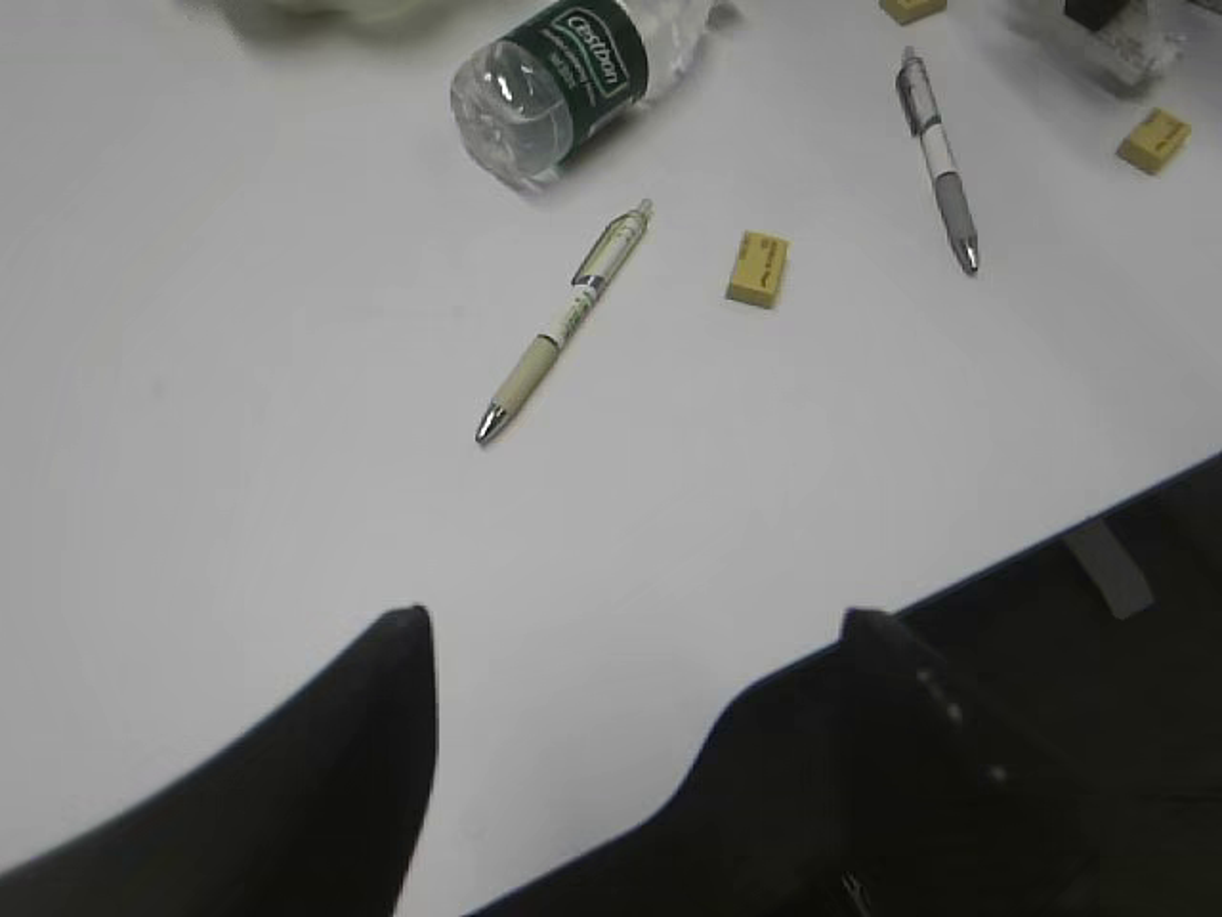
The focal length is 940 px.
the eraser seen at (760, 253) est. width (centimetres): 2.0
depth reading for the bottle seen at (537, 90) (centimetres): 41.3
